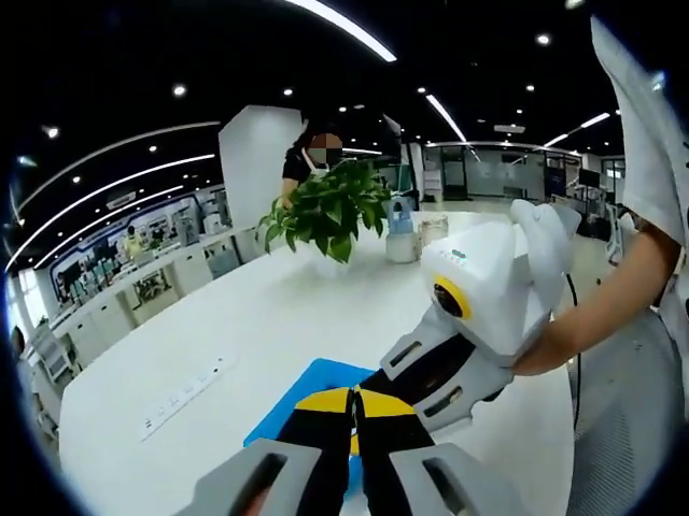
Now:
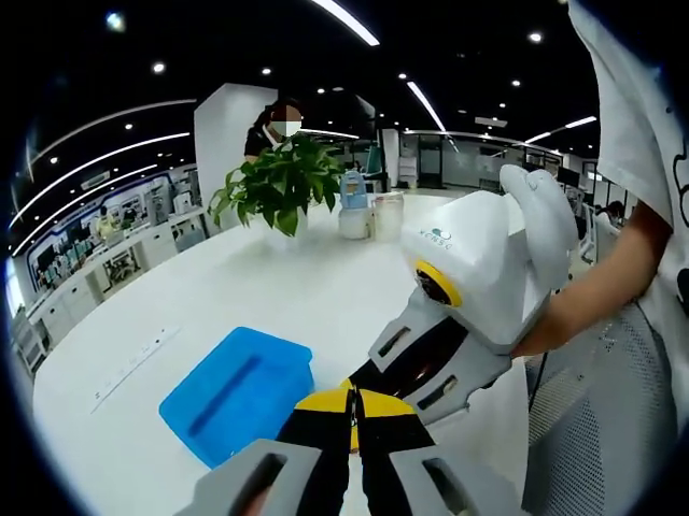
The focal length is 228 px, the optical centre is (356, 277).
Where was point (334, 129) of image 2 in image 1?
[358, 146]
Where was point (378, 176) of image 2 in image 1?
[409, 194]
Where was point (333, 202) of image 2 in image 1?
[381, 228]
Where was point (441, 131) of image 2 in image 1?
[462, 142]
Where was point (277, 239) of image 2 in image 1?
[325, 264]
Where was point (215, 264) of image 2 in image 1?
[264, 290]
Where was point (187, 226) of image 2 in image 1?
[218, 246]
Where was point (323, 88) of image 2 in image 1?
[345, 106]
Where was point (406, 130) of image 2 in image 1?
[428, 143]
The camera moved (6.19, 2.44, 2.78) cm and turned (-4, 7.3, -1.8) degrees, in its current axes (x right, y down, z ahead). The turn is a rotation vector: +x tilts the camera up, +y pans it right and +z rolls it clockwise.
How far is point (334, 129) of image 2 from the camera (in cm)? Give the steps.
Match in image 1: (358, 146)
Lens distortion: too large to triangulate
Depth by eye: about 430.3 cm
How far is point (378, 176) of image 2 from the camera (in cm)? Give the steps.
Match in image 1: (409, 194)
Lens distortion: too large to triangulate
Depth by eye: about 184.0 cm
